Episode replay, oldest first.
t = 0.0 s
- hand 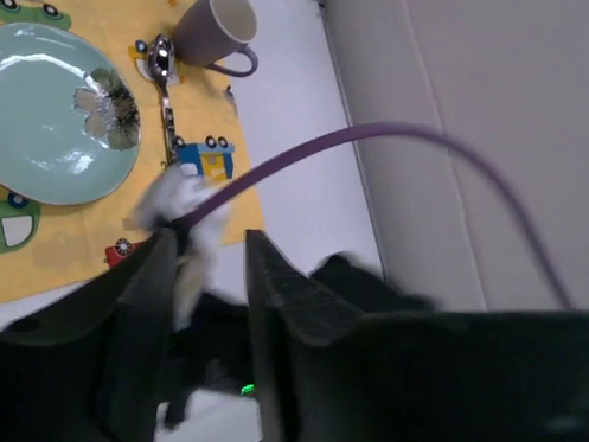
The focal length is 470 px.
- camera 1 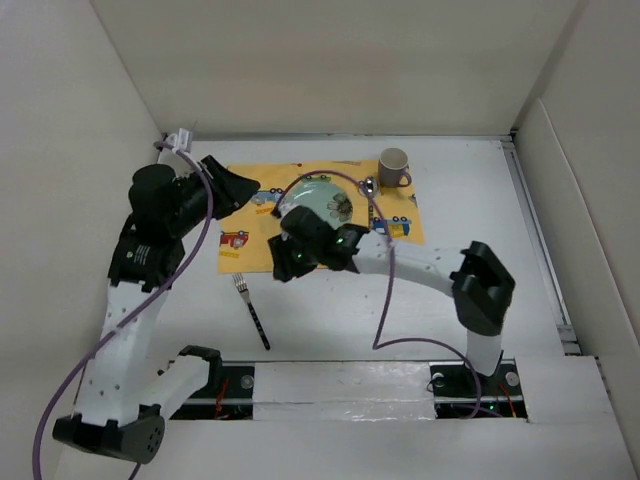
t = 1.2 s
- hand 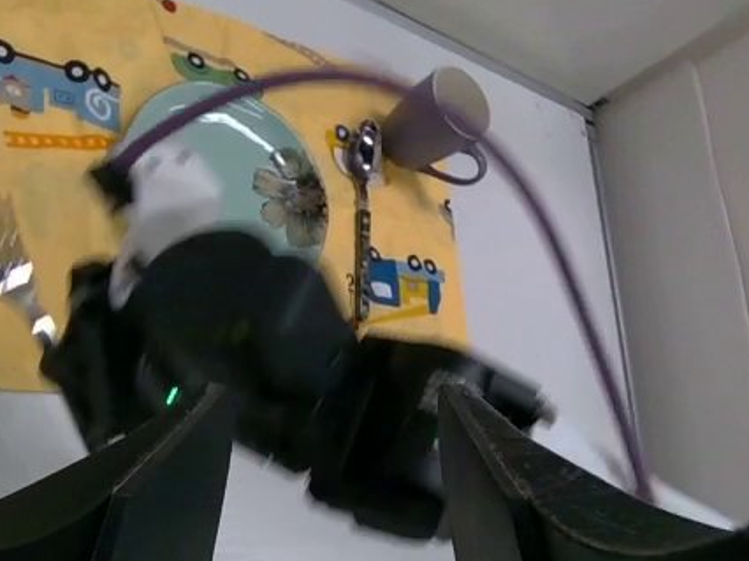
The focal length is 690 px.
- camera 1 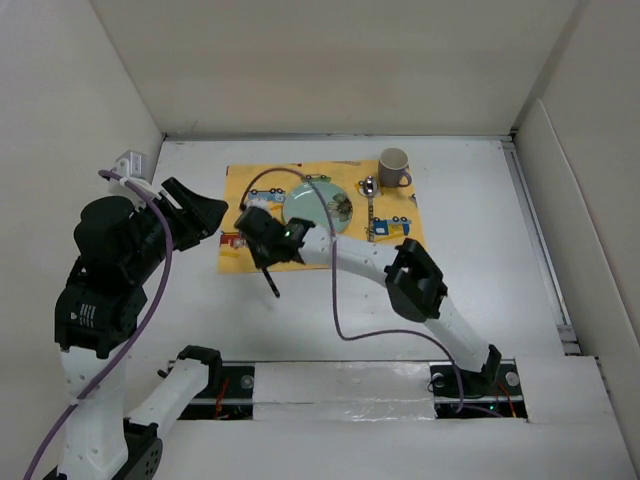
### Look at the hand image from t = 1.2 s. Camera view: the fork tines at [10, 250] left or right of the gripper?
left

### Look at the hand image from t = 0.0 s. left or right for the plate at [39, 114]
Hmm, left.

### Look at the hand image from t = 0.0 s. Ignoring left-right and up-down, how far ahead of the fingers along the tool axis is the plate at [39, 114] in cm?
About 27.8 centimetres.

